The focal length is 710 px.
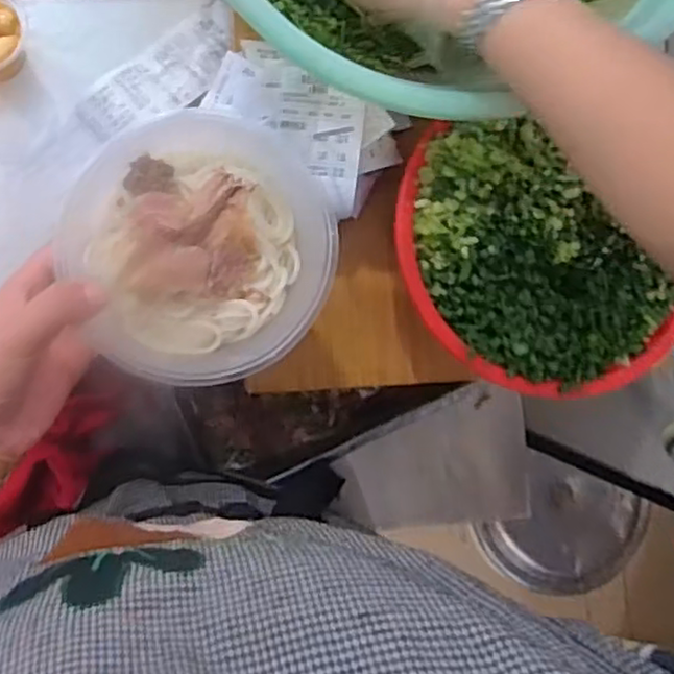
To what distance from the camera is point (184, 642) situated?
27.2cm

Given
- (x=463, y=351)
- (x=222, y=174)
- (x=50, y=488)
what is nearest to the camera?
(x=222, y=174)

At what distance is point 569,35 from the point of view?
13.71 inches

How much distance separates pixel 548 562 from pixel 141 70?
3.390ft

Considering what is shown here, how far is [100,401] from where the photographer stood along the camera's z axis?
0.598 m

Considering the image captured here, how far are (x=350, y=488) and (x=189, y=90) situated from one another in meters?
0.394

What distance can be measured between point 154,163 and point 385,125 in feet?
0.507

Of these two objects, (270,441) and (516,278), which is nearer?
(516,278)

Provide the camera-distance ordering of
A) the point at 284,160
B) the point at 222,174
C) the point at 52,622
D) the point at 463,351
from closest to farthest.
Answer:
1. the point at 52,622
2. the point at 222,174
3. the point at 284,160
4. the point at 463,351

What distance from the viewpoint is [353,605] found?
0.287 metres

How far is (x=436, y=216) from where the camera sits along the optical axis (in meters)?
0.468

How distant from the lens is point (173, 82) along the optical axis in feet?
1.613

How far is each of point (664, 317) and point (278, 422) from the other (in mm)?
317

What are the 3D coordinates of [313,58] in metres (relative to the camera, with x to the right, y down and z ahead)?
(-0.012, -0.161, 0.391)

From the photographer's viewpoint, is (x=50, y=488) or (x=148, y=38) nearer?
(x=148, y=38)

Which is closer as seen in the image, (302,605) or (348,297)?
(302,605)

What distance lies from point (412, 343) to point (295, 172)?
0.165 meters

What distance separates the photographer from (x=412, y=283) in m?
0.472

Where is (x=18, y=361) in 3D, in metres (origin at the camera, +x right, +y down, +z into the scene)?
(-0.161, 0.013, 0.346)

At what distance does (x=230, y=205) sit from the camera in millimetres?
384

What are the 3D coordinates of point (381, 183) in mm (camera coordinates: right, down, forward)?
(31, -112, 507)

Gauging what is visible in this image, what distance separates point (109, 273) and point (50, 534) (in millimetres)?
136

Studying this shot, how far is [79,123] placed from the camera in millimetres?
492
